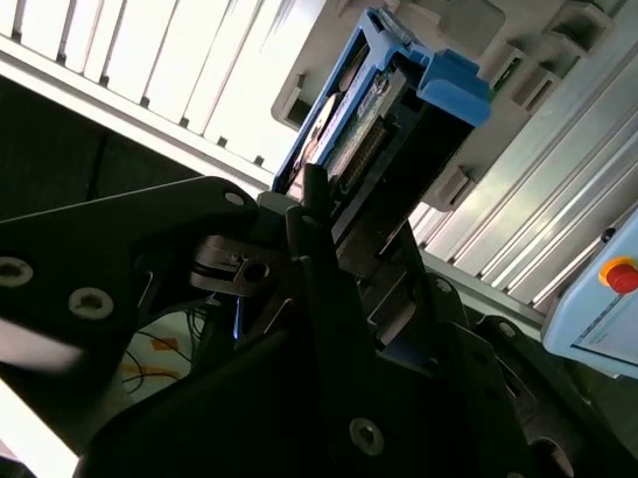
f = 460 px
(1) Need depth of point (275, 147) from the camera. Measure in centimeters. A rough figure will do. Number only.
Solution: 46
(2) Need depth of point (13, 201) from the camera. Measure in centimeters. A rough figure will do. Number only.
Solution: 143
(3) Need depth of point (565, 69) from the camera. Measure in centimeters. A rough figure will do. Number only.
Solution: 40
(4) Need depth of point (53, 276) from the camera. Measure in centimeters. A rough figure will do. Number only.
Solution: 7
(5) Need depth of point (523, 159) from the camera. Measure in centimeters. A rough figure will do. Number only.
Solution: 45
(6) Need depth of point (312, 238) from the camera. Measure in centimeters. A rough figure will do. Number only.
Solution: 11
